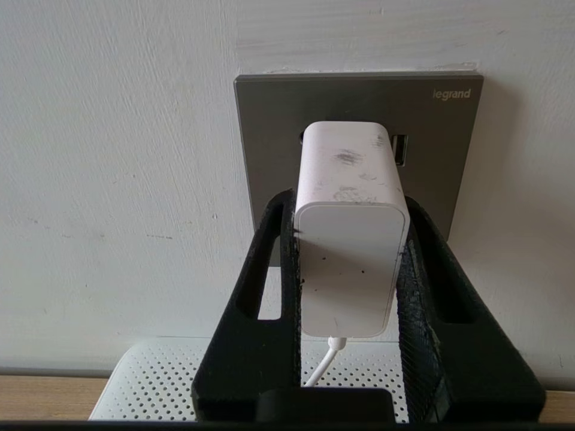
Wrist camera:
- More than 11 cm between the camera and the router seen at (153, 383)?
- yes
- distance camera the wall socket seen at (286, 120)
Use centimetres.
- approximately 13.6 cm
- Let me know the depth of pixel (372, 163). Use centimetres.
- approximately 11.2 cm
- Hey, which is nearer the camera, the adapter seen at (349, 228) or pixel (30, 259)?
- the adapter seen at (349, 228)
